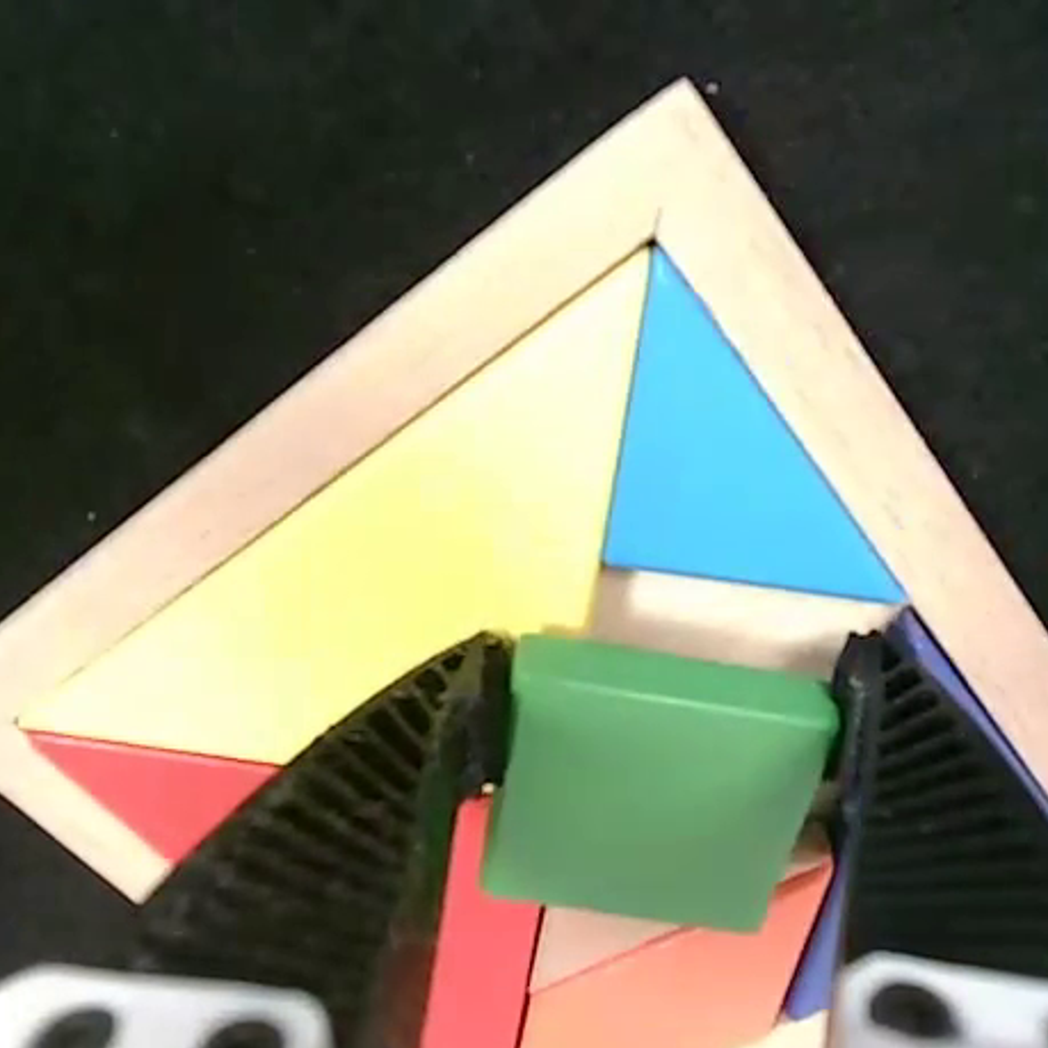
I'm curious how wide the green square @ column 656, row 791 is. 37 mm
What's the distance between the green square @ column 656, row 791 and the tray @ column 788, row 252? 64 mm
